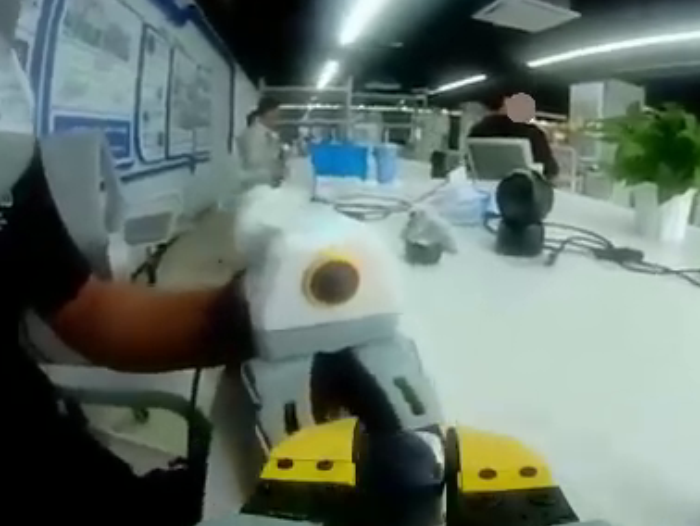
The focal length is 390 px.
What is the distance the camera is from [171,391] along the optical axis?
15.27 inches

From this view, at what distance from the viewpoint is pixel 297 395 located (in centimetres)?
17.5

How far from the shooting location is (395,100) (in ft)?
16.832

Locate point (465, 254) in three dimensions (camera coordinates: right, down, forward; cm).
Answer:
(18.5, -1.3, 60.9)

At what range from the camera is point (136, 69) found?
7.477 feet

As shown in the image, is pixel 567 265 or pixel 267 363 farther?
pixel 567 265

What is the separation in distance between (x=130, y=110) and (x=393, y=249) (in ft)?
8.425

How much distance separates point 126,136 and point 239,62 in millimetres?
3481

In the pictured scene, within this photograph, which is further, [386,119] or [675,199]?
[386,119]

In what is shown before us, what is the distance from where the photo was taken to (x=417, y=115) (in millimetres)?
5100

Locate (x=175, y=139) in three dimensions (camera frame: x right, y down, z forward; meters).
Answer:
(-1.668, -1.089, 3.262)

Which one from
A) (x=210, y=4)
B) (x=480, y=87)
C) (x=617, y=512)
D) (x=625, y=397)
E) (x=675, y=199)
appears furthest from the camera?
(x=480, y=87)

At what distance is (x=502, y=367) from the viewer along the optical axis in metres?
0.296

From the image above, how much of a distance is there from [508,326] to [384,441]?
0.302 metres

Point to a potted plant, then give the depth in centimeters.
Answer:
(667,152), 59.7 centimeters

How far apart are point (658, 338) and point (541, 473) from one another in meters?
0.355

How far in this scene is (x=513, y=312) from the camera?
1.298 ft

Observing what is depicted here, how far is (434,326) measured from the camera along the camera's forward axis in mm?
375
